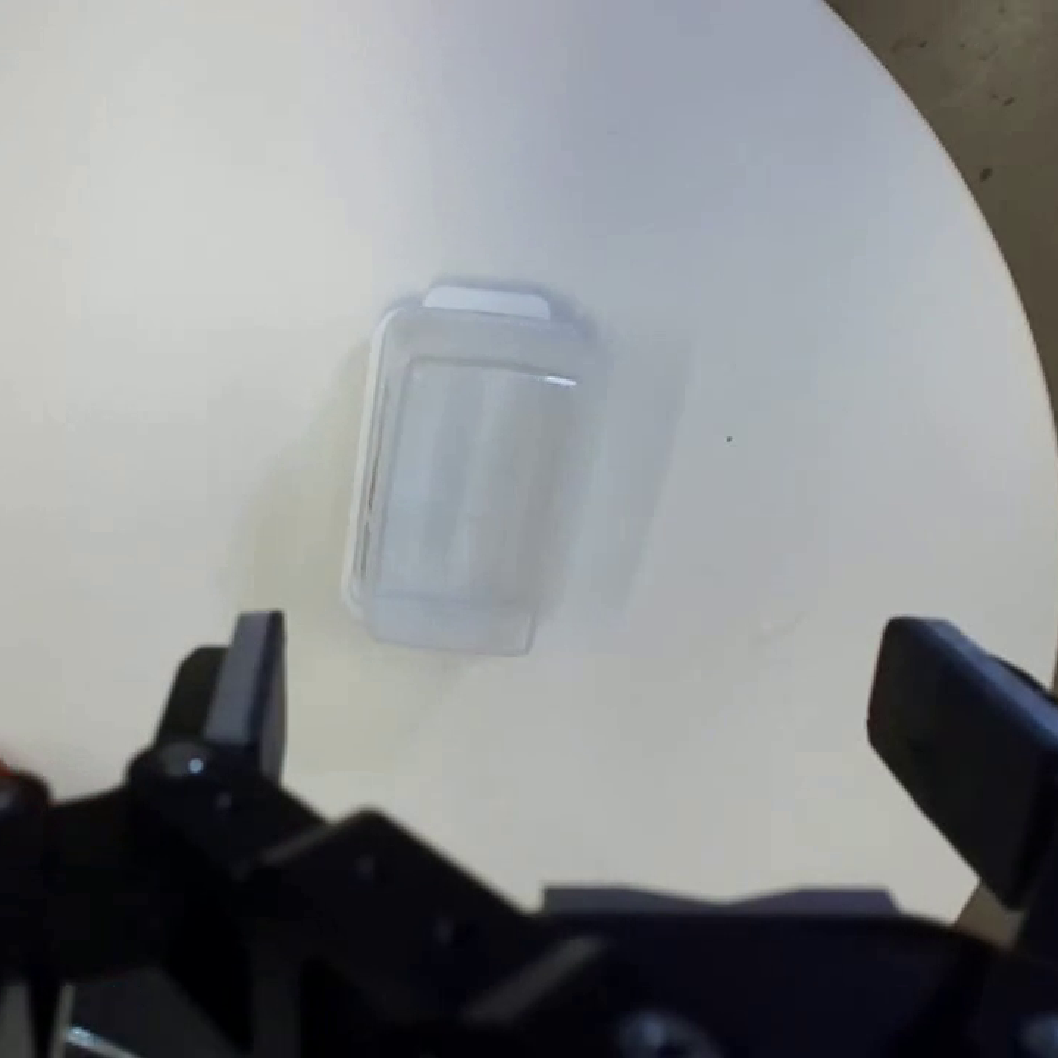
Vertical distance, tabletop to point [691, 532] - 0 mm
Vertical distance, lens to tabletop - 509 mm
